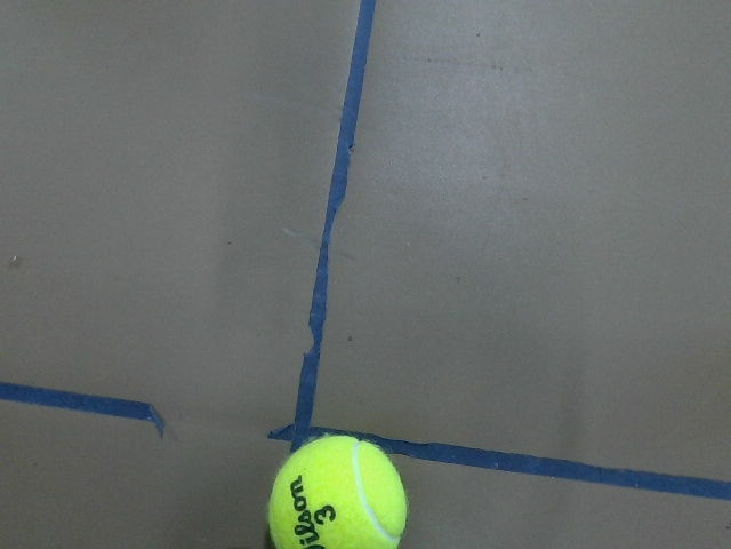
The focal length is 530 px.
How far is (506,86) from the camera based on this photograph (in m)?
0.34

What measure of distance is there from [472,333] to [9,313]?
0.930 ft

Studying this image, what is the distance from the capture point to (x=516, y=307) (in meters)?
0.32

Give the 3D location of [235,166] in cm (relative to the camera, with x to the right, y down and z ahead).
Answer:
(-8.4, -6.8, 33.8)

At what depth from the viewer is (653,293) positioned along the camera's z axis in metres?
0.32

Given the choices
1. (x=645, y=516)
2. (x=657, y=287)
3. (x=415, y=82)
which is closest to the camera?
(x=645, y=516)

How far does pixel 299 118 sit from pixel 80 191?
0.486ft

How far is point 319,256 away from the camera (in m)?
0.33

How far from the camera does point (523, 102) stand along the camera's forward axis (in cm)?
33.9

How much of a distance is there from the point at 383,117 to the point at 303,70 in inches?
2.47

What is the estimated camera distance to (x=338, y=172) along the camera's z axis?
0.34m

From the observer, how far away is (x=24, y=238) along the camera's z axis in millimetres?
334

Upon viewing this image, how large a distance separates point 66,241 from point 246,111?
5.52 inches

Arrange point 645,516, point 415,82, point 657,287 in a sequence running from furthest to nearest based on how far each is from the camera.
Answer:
point 415,82, point 657,287, point 645,516

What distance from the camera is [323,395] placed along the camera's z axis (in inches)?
12.20

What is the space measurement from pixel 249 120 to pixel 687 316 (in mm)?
295

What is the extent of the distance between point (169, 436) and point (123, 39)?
0.863 ft

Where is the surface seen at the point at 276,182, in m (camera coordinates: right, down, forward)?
(-0.057, -0.057, 0.335)

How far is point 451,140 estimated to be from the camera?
336mm

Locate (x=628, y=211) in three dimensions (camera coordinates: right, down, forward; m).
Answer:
(0.161, -0.038, 0.324)

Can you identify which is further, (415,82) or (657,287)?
(415,82)

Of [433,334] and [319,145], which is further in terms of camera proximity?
[319,145]
